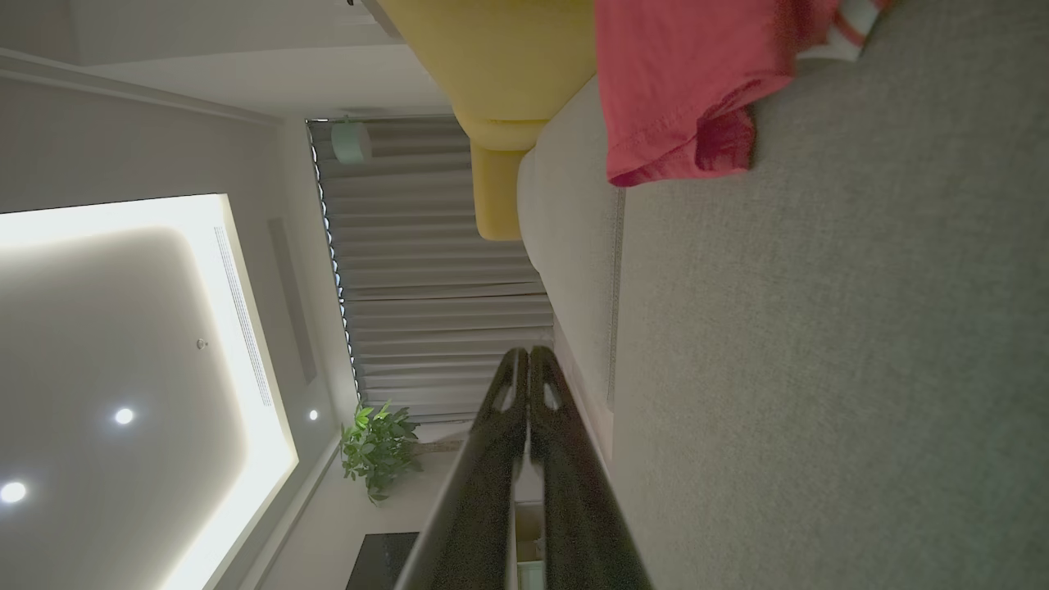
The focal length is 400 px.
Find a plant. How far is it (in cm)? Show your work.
Location: (377, 445)
Opposite edges: (342, 458), (414, 447)
Size in pixels = √((414 − 342)² + (458 − 447)²) = 73 px
Actual size ≈ 59.8 cm
Distance from the camera = focal length × actual size / size in pixels = 400 × 59.8 / 73 = 327.7 cm
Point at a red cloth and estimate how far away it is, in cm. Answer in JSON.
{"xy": [693, 54], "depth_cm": 15.4}
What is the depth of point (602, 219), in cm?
57.1
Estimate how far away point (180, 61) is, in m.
1.55
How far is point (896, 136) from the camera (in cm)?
11.0
